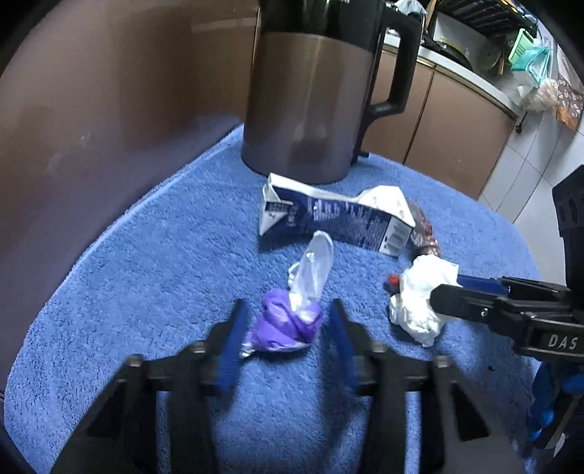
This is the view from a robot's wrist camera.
> camera to the purple wrapper at 287,326 distance pls
Give it in cm. Return JSON.
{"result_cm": 10.3}
> camera to point 344,314 distance pls
Give it in cm. Return JSON.
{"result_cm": 10.9}
> camera to point 326,405 distance pls
Give it in cm. Return JSON.
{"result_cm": 10.1}
> camera to point 444,294 distance pls
Give it in cm. Return JSON.
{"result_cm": 11.1}
> camera to point 303,101 distance pls
Give it in cm. Return JSON.
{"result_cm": 18.5}
> camera to the kettle at 313,102 distance pls
Give it in cm. Return JSON.
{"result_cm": 18.5}
